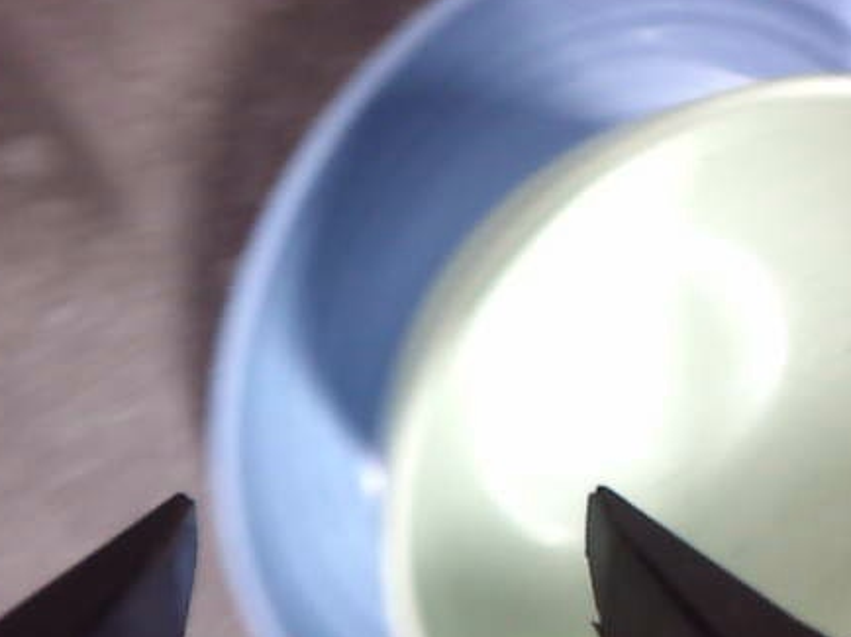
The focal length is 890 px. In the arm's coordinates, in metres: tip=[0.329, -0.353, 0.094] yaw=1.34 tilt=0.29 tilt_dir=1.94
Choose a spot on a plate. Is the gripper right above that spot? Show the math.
Plate: at (344, 322)
Where the gripper would land: (388, 494)
Gap right in the picture: about 0.004 m
Gap up in the picture: about 0.015 m
Picture right, in the arm's axes = (cos(yaw), sin(yaw)) = (cos(1.34), sin(1.34)) = (0.229, 0.973)
Picture up, in the arm's axes = (-sin(yaw), cos(yaw)) = (-0.973, 0.229)
Move = gap right * picture right + gap up * picture up = 0.004 * (0.229, 0.973) + 0.015 * (-0.973, 0.229) = (-0.014, 0.007) m
Target = tip + move = (0.329, -0.353) + (-0.014, 0.007) = (0.315, -0.346) m
Length of the move = sqrt((-0.014)^2 + 0.007^2) = 0.016 m
Lined up (within 0.02 m)? 0.016 < 0.02, so yes
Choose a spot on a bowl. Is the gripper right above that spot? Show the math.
Bowl: at (714, 422)
Where the gripper would land: (388, 494)
Gap right in the picture: about 0.092 m
Gap up in the picture: about -0.015 m, ignoring height (the point only appears above the landing spot because of the viewpoint)
Picture right, in the arm's axes = (cos(yaw), sin(yaw)) = (cos(1.34), sin(1.34)) = (0.229, 0.973)
Picture up, in the arm's axes = (-sin(yaw), cos(yaw)) = (-0.973, 0.229)
Move = gap right * picture right + gap up * picture up = 0.092 * (0.229, 0.973) + (-0.015) * (-0.973, 0.229) = (0.036, 0.086) m
Target = tip + move = (0.329, -0.353) + (0.036, 0.086) = (0.365, -0.267) m
Length of the move = sqrt(0.036^2 + 0.086^2) = 0.093 m
Lined up (within 0.02 m)? 0.093 >= 0.02, so no
